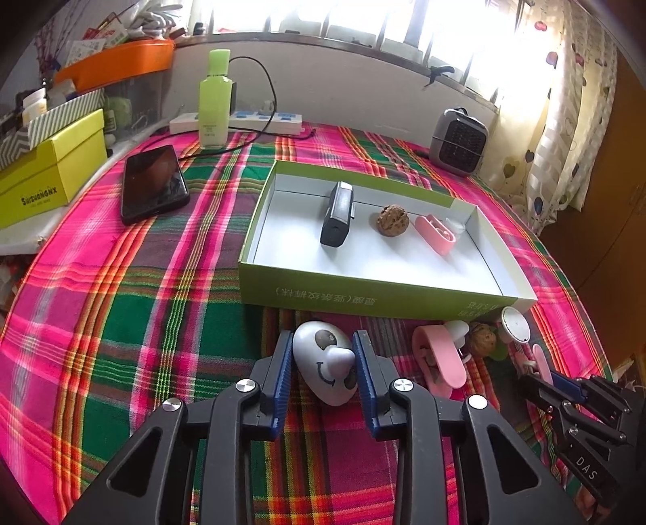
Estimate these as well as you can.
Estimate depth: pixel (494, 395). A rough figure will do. 133 millimetres
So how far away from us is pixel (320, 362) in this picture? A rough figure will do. 101 millimetres
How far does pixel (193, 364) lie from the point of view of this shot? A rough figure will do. 118 millimetres
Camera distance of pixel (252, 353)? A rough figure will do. 131 millimetres
